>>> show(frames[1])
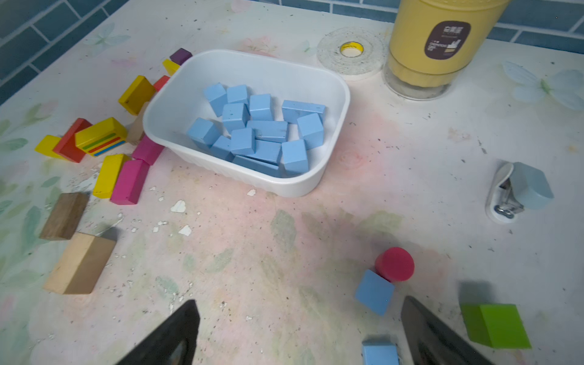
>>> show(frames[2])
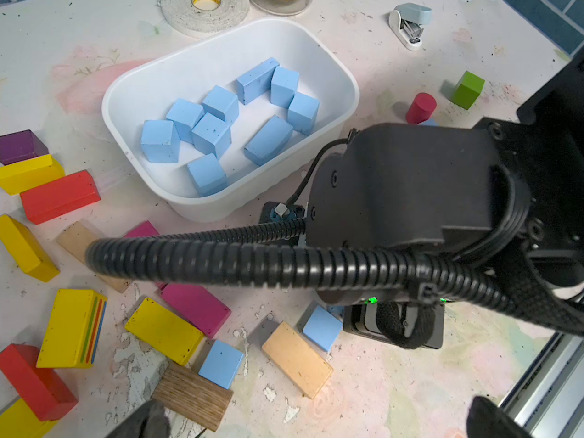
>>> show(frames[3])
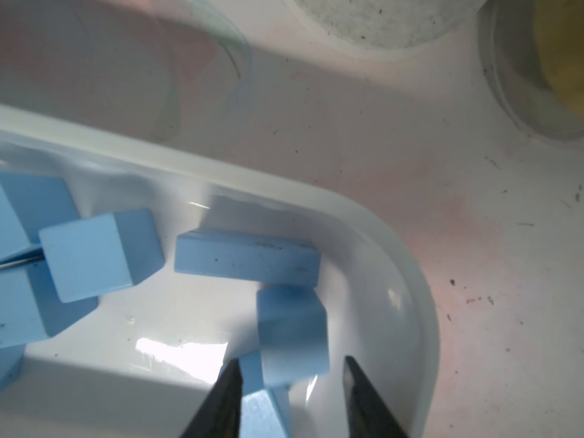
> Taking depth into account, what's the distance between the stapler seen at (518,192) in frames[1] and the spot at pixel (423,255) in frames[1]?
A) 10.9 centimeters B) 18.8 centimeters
A)
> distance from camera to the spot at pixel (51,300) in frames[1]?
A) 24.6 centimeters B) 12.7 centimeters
A)
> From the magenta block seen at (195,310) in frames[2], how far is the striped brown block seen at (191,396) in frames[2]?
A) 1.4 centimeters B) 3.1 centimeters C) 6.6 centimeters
C)
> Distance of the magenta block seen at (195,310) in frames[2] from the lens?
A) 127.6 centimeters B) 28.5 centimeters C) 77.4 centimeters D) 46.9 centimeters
B)
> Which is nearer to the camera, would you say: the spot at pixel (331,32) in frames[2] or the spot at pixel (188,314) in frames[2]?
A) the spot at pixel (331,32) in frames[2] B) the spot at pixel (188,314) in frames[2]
B)
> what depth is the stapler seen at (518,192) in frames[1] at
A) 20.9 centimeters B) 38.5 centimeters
A)
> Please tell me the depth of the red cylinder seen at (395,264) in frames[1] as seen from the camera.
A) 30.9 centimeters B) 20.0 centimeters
B)
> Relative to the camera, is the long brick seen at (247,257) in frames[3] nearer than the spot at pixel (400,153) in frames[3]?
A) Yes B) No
A)
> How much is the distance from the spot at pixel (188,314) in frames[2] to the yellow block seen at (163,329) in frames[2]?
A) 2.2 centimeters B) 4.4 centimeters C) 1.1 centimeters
A)
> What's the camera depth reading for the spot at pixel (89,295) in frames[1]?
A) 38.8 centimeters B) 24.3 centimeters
B)
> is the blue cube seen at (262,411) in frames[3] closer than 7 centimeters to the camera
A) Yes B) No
B)
